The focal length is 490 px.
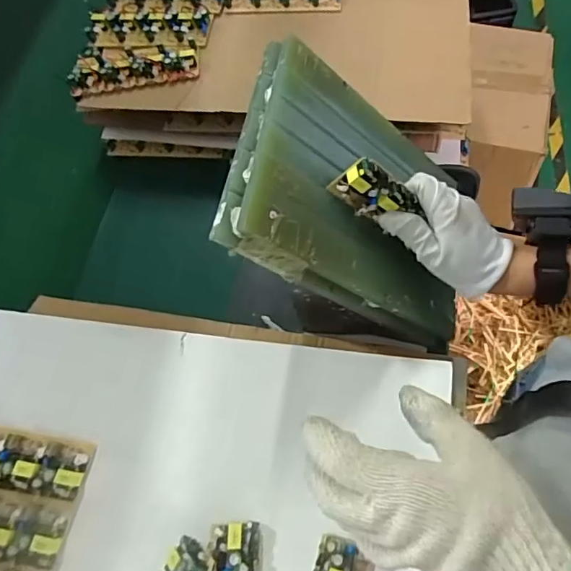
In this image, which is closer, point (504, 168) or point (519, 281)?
point (519, 281)

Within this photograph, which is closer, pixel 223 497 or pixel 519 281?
pixel 519 281

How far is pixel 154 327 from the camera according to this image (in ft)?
1.564

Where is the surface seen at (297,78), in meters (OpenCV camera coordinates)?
(0.010, -0.163, 0.371)

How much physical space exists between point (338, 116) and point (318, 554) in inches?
13.31

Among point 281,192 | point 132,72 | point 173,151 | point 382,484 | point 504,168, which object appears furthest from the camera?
point 504,168

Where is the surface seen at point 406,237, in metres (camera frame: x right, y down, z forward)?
(0.098, -0.040, 0.382)

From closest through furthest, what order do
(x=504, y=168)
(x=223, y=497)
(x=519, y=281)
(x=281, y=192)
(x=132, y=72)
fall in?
(x=281, y=192), (x=519, y=281), (x=223, y=497), (x=132, y=72), (x=504, y=168)

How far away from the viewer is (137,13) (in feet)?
1.864

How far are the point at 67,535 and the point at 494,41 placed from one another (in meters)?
1.050

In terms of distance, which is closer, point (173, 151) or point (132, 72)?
point (132, 72)

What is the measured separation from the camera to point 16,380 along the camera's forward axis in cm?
48.3

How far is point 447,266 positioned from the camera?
393 millimetres

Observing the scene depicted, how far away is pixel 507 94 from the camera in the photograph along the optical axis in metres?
0.891

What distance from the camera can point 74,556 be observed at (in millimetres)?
419

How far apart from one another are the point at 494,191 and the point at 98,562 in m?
0.849

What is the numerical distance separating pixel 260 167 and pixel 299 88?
0.278 feet

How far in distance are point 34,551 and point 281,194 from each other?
0.318 meters

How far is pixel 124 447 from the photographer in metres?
0.452

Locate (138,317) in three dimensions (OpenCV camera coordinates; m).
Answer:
(-0.133, 0.025, 0.487)

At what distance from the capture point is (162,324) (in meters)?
0.480

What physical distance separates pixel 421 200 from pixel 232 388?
0.231 m

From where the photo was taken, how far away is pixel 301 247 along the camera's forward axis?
34.3 cm
